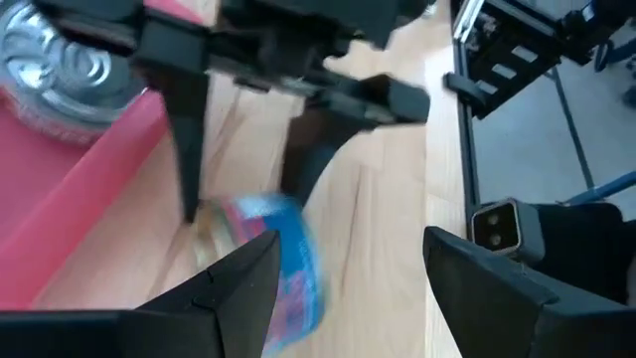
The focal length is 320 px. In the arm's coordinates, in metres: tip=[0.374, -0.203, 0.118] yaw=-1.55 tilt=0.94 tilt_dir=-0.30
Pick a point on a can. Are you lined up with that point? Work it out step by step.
Can: pixel (288, 264)
Going straight down, the gripper lands at: (303, 270)
Error right in the picture ≈ -0.008 m
Error up in the picture ≈ 0.002 m
Picture right, in the arm's axes = (cos(yaw), sin(yaw)) = (cos(-1.55), sin(-1.55)) = (0.021, -1.000)
Picture up, in the arm's axes = (-sin(yaw), cos(yaw)) = (1.000, 0.021)
Move = error right × picture right + error up × picture up = -0.008 × (0.021, -1.000) + 0.002 × (1.000, 0.021) = (0.002, 0.008) m
Target = tip + move = (0.374, -0.203) + (0.002, 0.008) = (0.376, -0.195) m
Distance to move = √(0.002² + 0.008²) = 0.008 m
Lined up (within 0.02 m)? 0.008 < 0.02, so yes
